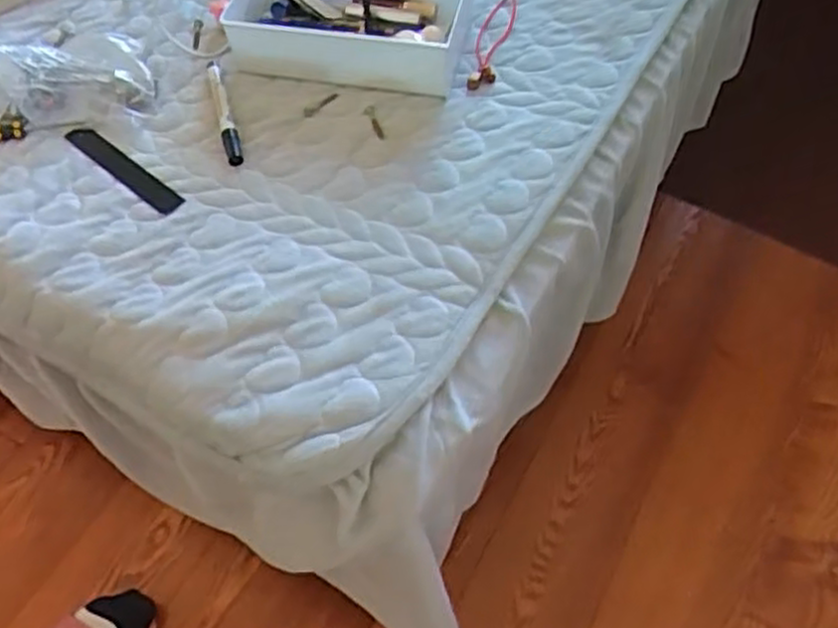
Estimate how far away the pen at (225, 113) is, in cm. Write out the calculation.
Edges: (209, 63), (238, 166)
Real span across the view ≈ 10.0 cm
Span in the image = √((238 − 209)² + (166 − 63)²) = 107 px
Focal length ≈ 760 px
Depth = focal length × real span ÷ span in the image = 760 × 10.0 ÷ 107 = 71.0 cm
